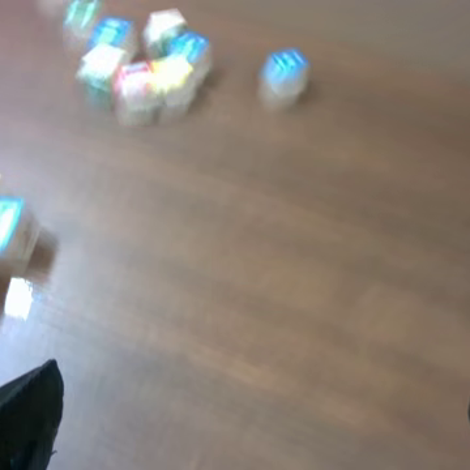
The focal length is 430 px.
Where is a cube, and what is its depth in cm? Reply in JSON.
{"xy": [285, 73], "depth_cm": 39.2}
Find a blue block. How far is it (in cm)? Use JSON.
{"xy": [112, 28], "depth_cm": 40.9}
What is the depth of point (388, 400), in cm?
24.2
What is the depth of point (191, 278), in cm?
28.2
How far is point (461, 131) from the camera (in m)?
0.388
